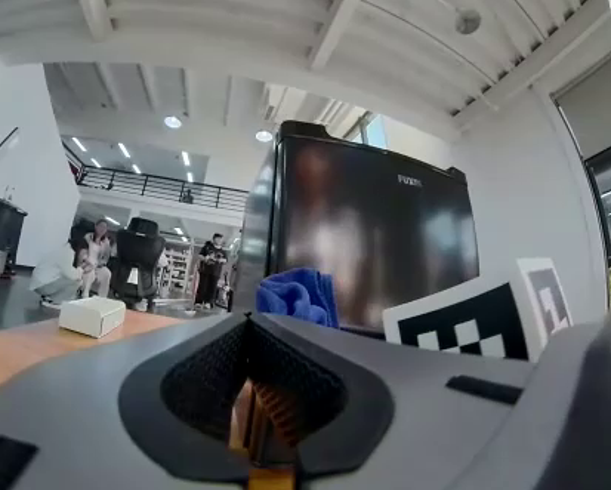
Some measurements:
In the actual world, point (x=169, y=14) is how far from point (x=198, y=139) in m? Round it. Looks like 4.0 m.
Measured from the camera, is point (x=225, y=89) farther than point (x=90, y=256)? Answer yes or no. Yes
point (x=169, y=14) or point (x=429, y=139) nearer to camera Point (x=169, y=14) is in front.
